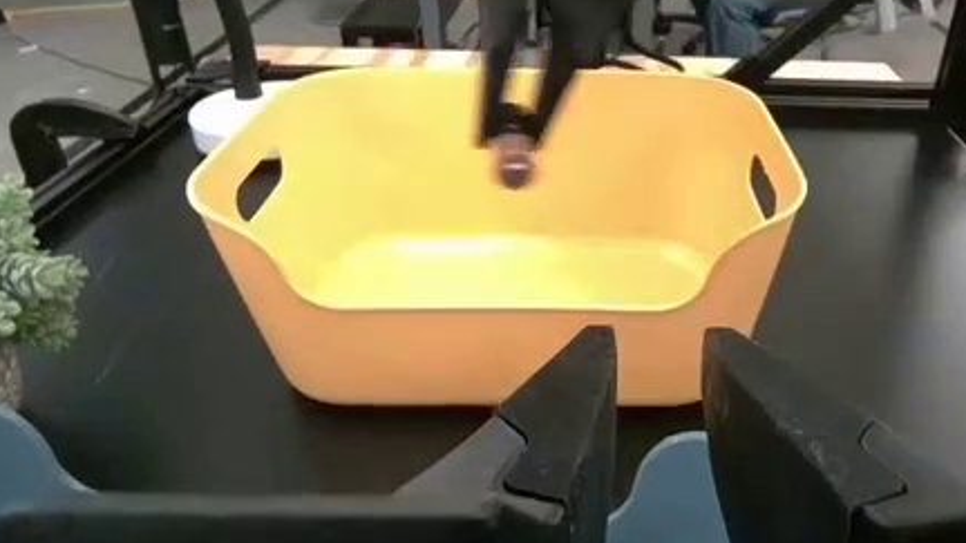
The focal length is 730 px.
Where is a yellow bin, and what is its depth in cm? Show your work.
Pixel: (387, 311)
Edge pixels: (211, 236), (788, 236)
Size in the image = 788 − 211 = 577 px
Physical size ≈ 26.3 cm
Distance from the camera = focal length × physical size ÷ size in the image = 730 × 26.3 ÷ 577 = 33.3 cm
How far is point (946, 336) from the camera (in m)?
0.442
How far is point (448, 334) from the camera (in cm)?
34.3
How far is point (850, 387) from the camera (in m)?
0.397
